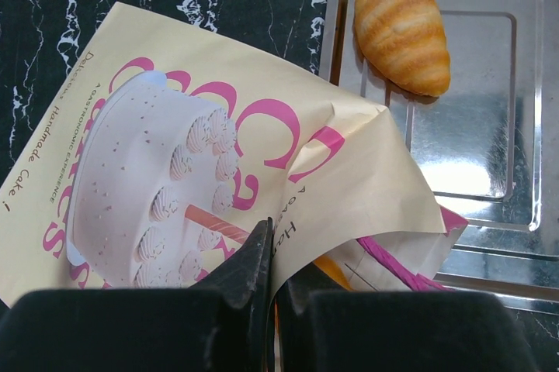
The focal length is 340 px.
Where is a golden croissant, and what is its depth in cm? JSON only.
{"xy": [398, 26], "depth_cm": 27.2}
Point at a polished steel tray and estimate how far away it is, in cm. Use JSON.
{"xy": [504, 139], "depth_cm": 28.8}
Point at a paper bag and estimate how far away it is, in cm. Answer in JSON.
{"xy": [195, 139], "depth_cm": 16.5}
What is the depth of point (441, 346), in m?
0.03
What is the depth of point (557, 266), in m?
0.27
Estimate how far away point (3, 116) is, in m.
0.36
